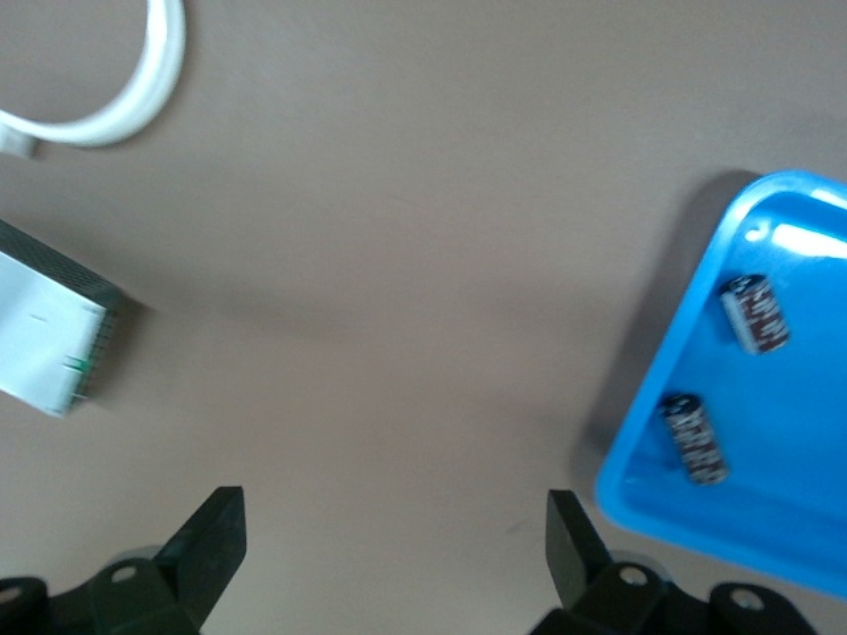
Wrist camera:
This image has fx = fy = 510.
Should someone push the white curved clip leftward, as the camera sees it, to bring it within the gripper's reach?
no
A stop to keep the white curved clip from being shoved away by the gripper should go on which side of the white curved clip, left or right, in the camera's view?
left
